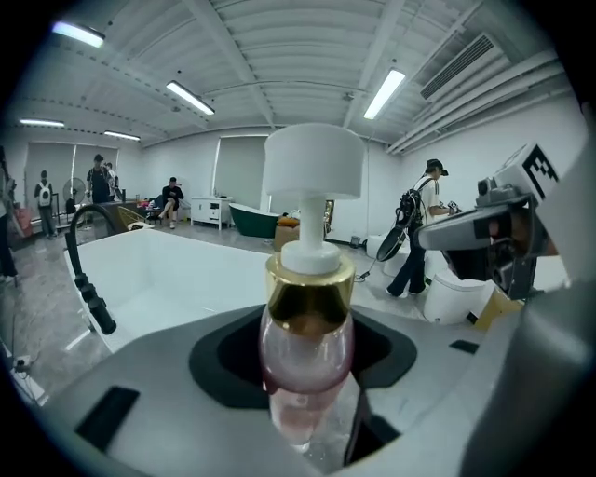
**Question:** distance camera the spot at (290, 234)
No need to be exact.
**Answer:** 8 ft

**Question:** distance camera the spot at (260, 238)
No need to be exact.
**Answer:** 10 ft

**Question:** distance camera the spot at (413, 148)
No need to be exact.
**Answer:** 8 ft

**Question:** distance camera the spot at (264, 211)
No need to be exact.
**Answer:** 11 ft

**Question:** distance camera the spot at (399, 142)
No need to be exact.
**Answer:** 7 ft

